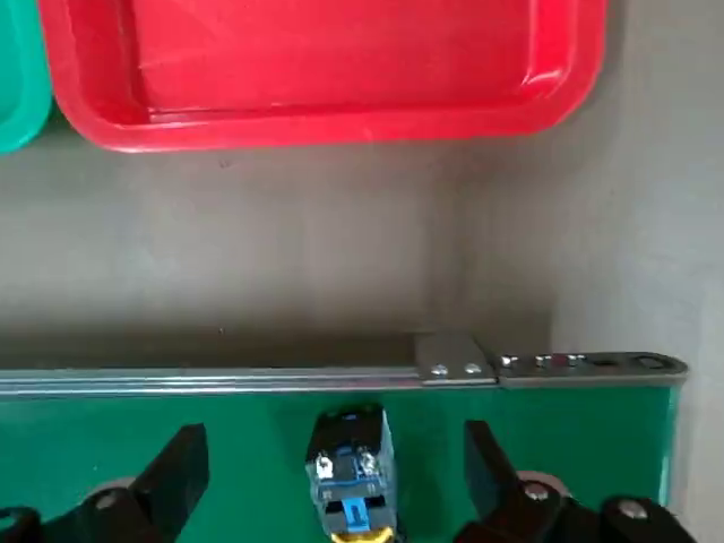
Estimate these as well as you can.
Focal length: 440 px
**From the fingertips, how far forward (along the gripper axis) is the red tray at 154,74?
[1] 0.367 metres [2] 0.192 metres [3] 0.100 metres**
[3]

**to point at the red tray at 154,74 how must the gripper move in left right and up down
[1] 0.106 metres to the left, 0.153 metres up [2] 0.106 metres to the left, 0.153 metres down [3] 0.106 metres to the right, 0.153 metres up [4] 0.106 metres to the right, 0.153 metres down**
[1]

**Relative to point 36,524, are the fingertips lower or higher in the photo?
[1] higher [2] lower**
[1]

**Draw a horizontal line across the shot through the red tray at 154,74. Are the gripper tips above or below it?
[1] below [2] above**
[1]

